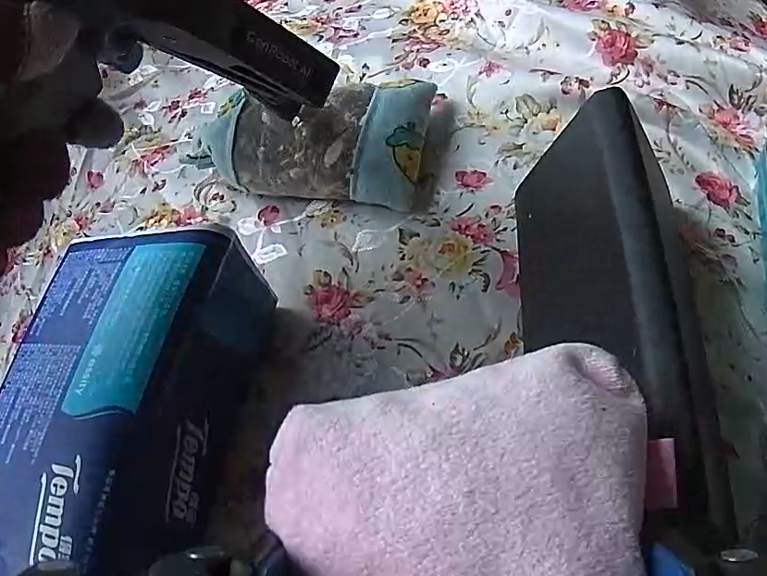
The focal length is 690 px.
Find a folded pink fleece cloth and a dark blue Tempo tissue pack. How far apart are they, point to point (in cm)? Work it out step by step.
Folded pink fleece cloth: pixel (458, 512), depth ≈ 11.1 cm
Dark blue Tempo tissue pack: pixel (116, 392), depth ≈ 20.8 cm
Offset across the image ≈ 11.7 cm
Depth offset = 20.8 - 11.1 = 9.7 cm
Straight-line distance = √(offset across the image² + depth offset²) = √(11.7² + 9.7²) = 15.2 cm
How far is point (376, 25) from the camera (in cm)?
38.8
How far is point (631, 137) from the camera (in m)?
0.217
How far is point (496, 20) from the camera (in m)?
0.357
